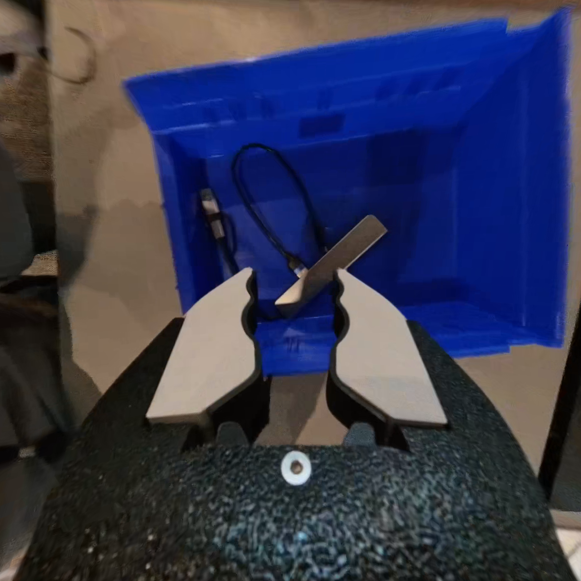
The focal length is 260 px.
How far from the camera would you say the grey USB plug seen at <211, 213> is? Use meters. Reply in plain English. The camera sees the grey USB plug seen at <211, 213> at a depth of 0.27 metres.
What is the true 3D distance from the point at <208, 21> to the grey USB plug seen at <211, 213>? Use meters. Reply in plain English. The point at <208, 21> and the grey USB plug seen at <211, 213> are 0.19 metres apart.
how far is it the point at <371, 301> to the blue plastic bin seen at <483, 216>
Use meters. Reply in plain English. The 3D distance between the point at <371, 301> and the blue plastic bin seen at <483, 216> comes to 0.20 metres.
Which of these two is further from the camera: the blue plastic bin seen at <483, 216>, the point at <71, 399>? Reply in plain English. Looking at the blue plastic bin seen at <483, 216> and the point at <71, 399>, the one further back is the point at <71, 399>.
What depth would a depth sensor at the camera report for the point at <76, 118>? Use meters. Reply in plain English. The distance from the camera to the point at <76, 118> is 0.27 metres.
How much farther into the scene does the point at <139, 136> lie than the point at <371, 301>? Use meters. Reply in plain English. From the viewpoint, the point at <139, 136> is farther than the point at <371, 301> by approximately 0.17 metres.
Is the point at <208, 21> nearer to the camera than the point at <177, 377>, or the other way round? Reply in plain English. Of the point at <177, 377> and the point at <208, 21>, the shallower in depth is the point at <177, 377>.
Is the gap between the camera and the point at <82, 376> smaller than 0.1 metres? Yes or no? No
